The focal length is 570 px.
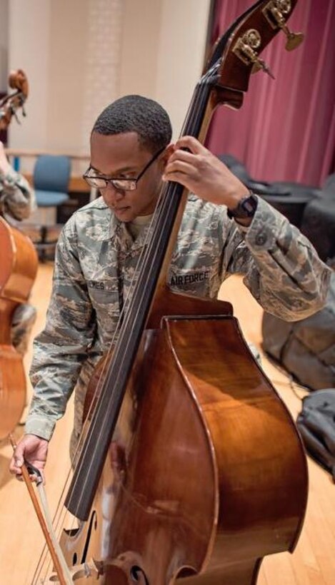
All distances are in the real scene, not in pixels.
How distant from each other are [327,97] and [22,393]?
3564 millimetres

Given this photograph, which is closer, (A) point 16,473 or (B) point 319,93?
(A) point 16,473

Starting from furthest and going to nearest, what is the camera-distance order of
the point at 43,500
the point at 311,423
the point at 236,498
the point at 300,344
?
the point at 300,344 → the point at 311,423 → the point at 43,500 → the point at 236,498

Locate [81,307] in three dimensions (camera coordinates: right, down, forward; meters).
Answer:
(-0.17, 0.03, 1.14)

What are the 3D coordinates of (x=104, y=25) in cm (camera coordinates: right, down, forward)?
(-54, -228, 484)

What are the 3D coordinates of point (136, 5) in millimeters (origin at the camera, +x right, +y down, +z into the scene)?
(-258, -2419, 4766)

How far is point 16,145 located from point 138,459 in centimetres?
478

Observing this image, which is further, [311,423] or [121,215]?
[311,423]

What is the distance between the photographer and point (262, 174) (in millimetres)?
4926

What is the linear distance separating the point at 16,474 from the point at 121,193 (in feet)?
1.82

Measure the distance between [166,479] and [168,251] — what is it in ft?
1.10

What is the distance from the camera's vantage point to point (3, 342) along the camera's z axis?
195 centimetres

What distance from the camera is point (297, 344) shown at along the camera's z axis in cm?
295

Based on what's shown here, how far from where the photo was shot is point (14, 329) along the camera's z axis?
2365 millimetres

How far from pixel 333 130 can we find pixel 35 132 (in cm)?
260

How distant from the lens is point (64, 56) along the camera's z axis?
4.94 metres

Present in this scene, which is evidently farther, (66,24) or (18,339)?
(66,24)

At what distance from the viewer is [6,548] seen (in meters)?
1.75

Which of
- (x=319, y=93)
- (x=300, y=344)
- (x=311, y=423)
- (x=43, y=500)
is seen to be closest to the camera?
(x=43, y=500)

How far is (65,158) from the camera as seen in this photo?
4.72 meters

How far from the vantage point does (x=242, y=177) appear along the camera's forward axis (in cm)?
448

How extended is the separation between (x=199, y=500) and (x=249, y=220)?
38cm

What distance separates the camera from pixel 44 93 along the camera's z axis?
199 inches
